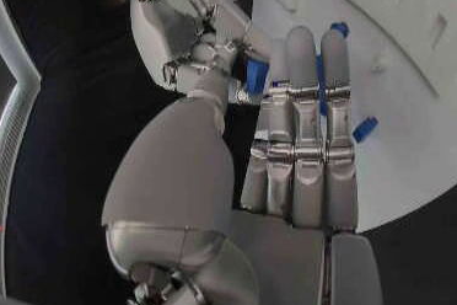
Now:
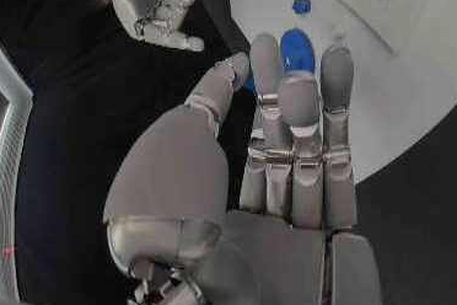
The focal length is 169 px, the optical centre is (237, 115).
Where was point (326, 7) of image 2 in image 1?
[366, 37]
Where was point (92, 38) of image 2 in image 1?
[104, 35]
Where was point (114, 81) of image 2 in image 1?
[123, 82]
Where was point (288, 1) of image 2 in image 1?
[321, 25]
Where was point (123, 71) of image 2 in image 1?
[132, 73]
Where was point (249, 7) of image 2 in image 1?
[274, 25]
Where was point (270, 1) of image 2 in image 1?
[300, 22]
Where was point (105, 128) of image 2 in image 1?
[109, 128]
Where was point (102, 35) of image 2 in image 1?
[115, 33]
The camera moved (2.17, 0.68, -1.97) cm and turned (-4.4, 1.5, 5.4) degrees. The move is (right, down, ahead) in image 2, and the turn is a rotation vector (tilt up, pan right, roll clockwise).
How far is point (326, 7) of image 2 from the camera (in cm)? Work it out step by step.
In image 1: (366, 37)
Lens distortion: too large to triangulate
Depth by eye ≈ 14.1 cm
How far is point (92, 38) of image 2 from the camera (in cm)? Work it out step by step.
In image 1: (104, 35)
Lens distortion: too large to triangulate
Depth by eye ≈ 99.4 cm
